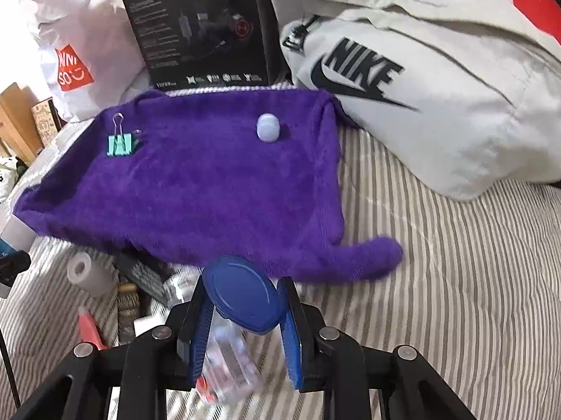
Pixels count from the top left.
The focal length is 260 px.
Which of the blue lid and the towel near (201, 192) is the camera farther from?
the towel
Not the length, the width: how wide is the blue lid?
0.9 in
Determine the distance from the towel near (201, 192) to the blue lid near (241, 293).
6.2 in
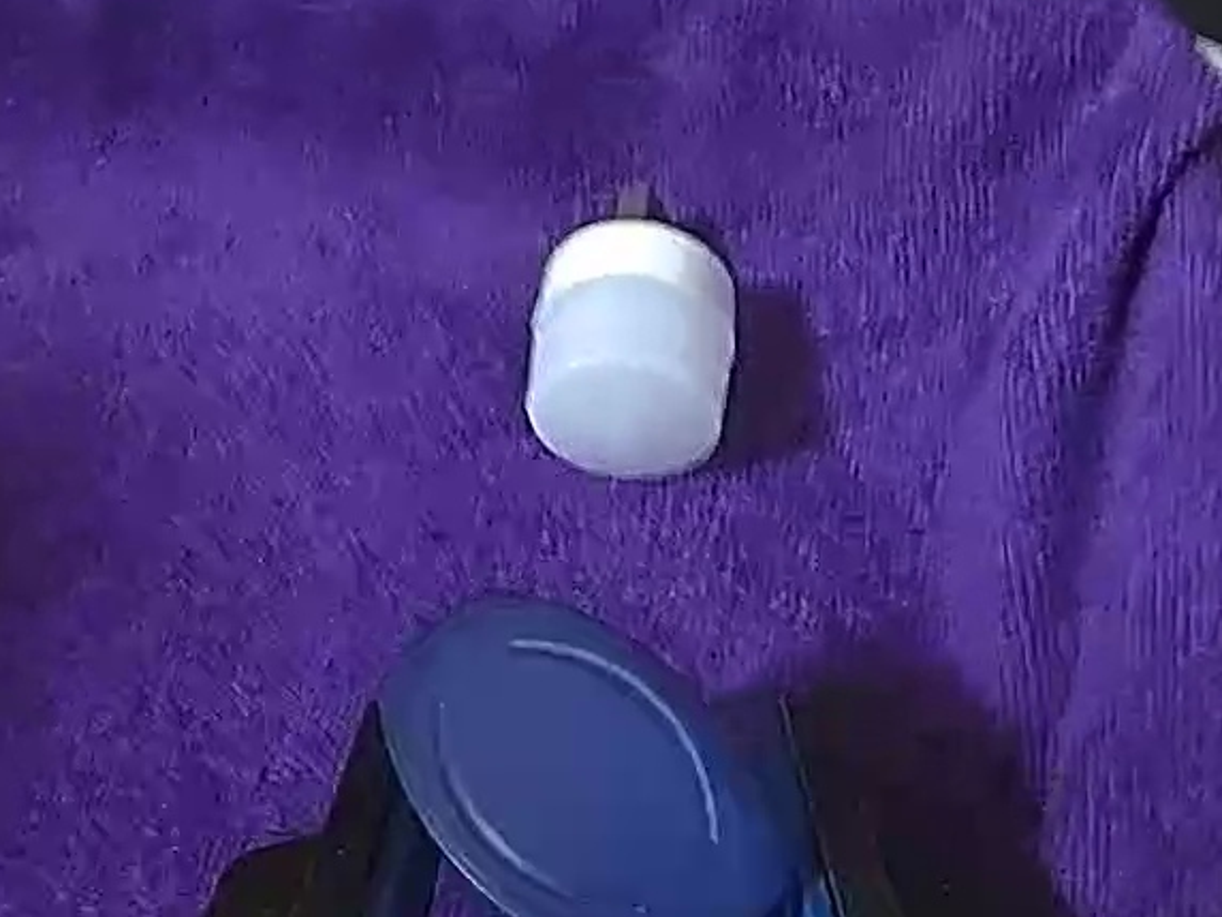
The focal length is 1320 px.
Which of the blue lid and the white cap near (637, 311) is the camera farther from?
the white cap
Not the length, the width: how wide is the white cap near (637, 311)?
0.9 in
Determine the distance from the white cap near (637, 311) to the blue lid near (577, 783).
2.5 in
